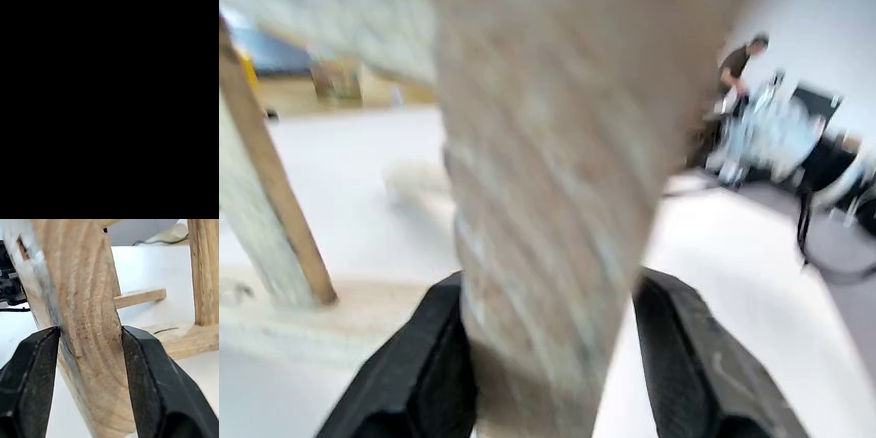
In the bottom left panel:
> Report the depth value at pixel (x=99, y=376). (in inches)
4.0in
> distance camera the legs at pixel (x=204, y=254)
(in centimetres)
14.3cm
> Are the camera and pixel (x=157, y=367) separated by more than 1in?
Yes
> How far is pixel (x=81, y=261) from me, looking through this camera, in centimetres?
8.5cm
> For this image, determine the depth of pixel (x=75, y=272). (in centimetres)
8.4cm
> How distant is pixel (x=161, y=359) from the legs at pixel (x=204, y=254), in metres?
0.111m
